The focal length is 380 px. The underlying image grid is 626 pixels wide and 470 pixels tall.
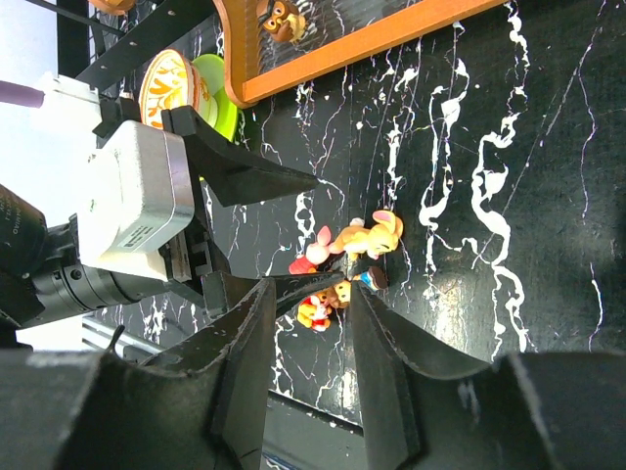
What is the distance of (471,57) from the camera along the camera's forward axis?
10.48 inches

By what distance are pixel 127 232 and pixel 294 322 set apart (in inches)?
9.91

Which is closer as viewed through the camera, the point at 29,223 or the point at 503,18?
the point at 29,223

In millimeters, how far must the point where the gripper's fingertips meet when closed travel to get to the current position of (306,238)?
217

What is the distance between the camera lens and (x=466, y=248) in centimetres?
26.8

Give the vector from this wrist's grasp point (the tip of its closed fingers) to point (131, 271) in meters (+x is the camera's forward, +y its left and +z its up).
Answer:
(0.020, 0.081, 0.005)

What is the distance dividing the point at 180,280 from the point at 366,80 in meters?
0.230

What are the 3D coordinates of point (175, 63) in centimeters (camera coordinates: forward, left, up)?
(43.6, 16.2, 20.2)

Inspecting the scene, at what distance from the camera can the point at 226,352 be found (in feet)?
0.266

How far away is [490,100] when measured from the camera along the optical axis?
0.257 metres

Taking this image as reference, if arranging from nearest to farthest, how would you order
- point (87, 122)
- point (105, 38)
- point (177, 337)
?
point (87, 122)
point (177, 337)
point (105, 38)

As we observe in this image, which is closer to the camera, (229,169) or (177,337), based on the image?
(229,169)

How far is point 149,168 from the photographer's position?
0.459 ft

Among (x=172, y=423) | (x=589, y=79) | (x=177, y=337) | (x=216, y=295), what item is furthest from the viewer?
(x=177, y=337)

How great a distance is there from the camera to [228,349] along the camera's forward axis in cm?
8.3

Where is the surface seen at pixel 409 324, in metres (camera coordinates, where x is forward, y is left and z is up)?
(0.099, -0.024, -0.022)

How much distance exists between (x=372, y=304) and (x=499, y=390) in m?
0.079

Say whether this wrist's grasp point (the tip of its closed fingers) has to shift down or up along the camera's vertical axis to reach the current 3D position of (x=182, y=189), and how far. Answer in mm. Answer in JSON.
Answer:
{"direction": "up", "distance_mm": 39}

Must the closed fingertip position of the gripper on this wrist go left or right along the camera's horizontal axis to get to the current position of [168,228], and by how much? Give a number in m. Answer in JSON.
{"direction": "left", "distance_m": 0.057}

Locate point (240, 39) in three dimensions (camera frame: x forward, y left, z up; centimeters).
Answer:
(39.0, 7.9, 20.5)

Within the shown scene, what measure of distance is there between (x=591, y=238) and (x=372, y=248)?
0.454ft

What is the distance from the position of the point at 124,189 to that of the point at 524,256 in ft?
0.754

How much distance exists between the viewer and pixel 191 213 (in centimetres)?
14.9

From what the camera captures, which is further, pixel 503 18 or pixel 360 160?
pixel 360 160

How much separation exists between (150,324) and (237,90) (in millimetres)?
372

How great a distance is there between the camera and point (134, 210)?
0.444 feet

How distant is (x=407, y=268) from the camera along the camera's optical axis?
0.297 meters
